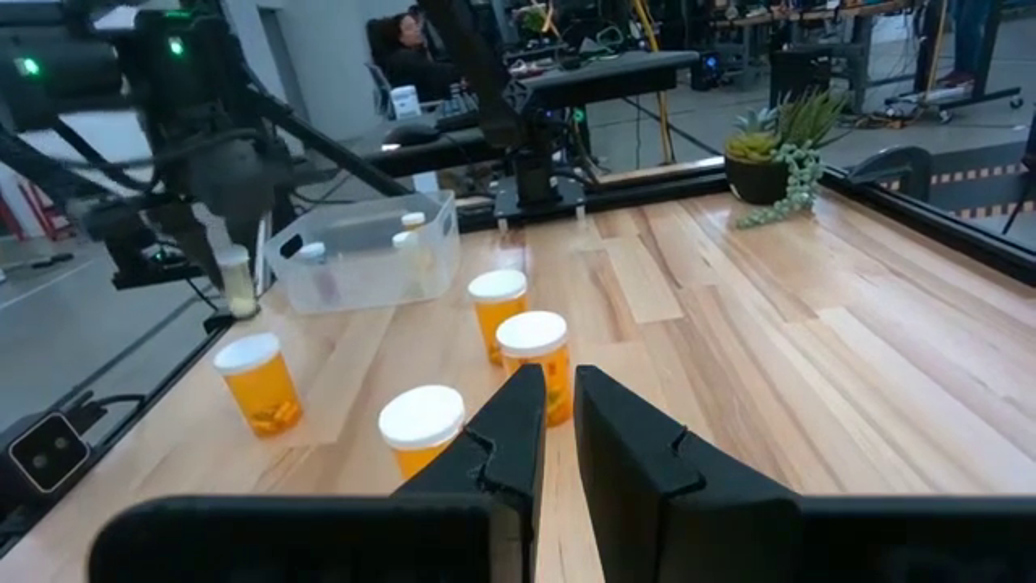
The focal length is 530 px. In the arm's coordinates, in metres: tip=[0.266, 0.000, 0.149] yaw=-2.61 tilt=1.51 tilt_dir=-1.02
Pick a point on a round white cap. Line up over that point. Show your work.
Round white cap: pixel (497, 285)
Going straight down, the gripper lands: below the picture
Gap right in the picture ~ -0.041 m
Gap up in the picture ~ 0.281 m
Picture right, in the arm's axes = (cos(yaw), sin(yaw)) = (cos(-2.61), sin(-2.61)) = (-0.862, -0.507)
Picture up, in the arm's axes = (-sin(yaw), cos(yaw)) = (0.507, -0.862)
Move = gap right * picture right + gap up * picture up = -0.041 * (-0.862, -0.507) + 0.281 * (0.507, -0.862) = (0.178, -0.221) m
Target = tip + move = (0.266, 0.000) + (0.178, -0.221) = (0.444, -0.221) m
Length of the move = sqrt(0.178**2 + (-0.221)**2) = 0.284 m
Lined up before the move (within 0.02 m)? 0.284 >= 0.02, so no
